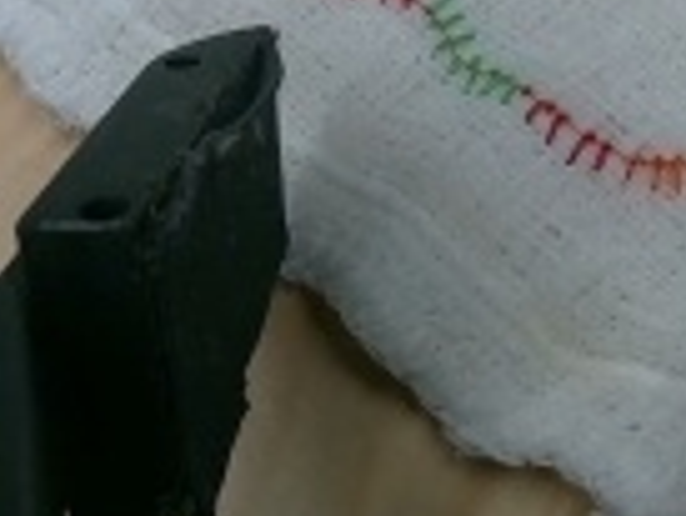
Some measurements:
(1) What's the length of the vector from the surface at column 423, row 288 to the surface at column 92, row 328?
Solution: About 4.3 cm.
(2) How long would a straight line from the surface at column 97, row 498 to the surface at column 538, row 343 be?
Solution: About 4.5 cm.
(3) Say the depth of the surface at column 408, row 252.
Solution: About 10.9 cm.
(4) Is distance camera to the surface at column 207, row 122 smaller than 3 cm?
Solution: No.
(5) Tell me if the surface at column 538, row 343 is beyond 17 cm from the camera.
Solution: No.
(6) Tell which is farther away: the surface at column 97, row 498 or the surface at column 423, row 288.
Solution: The surface at column 423, row 288.
